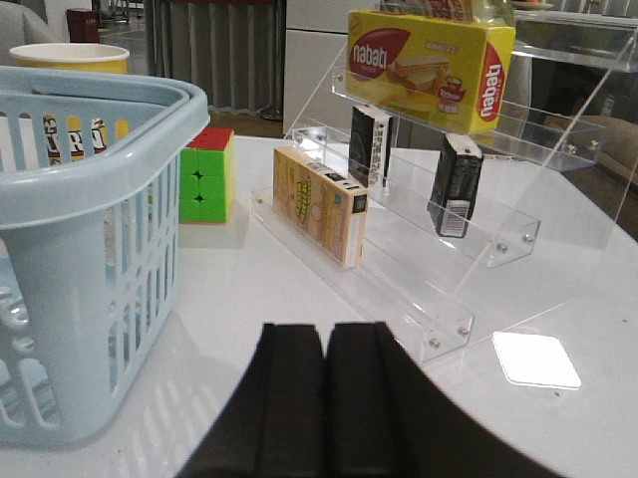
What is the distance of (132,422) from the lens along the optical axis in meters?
0.319

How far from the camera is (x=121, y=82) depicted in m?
0.376

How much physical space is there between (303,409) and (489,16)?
47.7 centimetres

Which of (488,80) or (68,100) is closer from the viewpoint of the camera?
(68,100)

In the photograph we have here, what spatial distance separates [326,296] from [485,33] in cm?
26.5

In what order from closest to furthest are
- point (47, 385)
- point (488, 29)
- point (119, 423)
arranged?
point (47, 385) → point (119, 423) → point (488, 29)

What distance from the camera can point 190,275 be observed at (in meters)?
0.477

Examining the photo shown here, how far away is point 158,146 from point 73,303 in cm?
8.8

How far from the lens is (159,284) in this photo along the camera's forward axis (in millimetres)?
362

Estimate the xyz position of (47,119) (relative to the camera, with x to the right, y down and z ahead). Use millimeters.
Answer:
(-211, -85, 389)

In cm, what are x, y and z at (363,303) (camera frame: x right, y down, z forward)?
(4.4, 7.0, 45.4)

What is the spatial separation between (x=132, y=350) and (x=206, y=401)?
0.062 metres

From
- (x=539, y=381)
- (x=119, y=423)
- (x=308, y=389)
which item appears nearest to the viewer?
(x=308, y=389)

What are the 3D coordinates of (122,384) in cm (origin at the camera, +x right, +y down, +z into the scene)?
(-12.2, 10.0, 31.3)

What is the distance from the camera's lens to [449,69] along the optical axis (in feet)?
1.465

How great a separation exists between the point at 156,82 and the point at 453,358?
0.317 m

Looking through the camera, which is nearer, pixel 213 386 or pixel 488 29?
pixel 213 386

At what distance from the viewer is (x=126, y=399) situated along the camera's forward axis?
33.5 cm

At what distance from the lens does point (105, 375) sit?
0.283 metres

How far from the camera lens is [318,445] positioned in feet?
0.248

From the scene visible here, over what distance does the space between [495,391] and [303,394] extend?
0.321 metres

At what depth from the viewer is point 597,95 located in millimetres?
365

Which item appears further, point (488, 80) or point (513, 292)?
point (513, 292)
